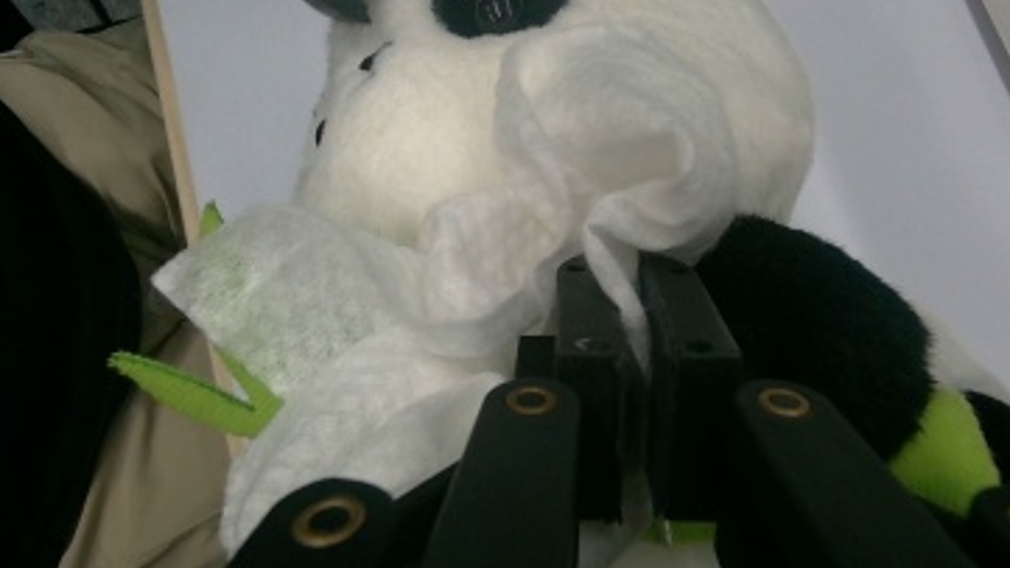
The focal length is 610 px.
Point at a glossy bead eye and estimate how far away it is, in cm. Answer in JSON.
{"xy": [491, 1], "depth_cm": 13.8}
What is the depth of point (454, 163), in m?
0.12
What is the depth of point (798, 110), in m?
0.12
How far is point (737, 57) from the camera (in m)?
0.12
